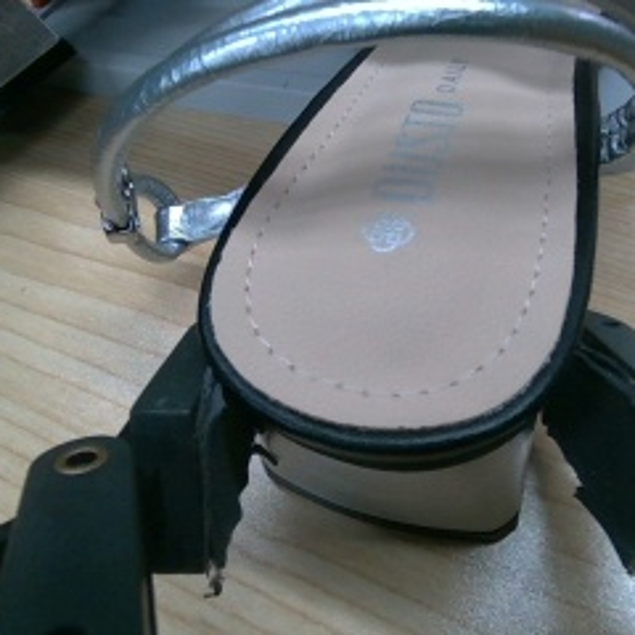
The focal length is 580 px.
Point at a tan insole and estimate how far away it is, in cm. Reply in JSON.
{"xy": [390, 284], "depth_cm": 7.9}
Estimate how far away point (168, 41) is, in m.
0.20
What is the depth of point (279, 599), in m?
0.11
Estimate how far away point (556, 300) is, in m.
0.07
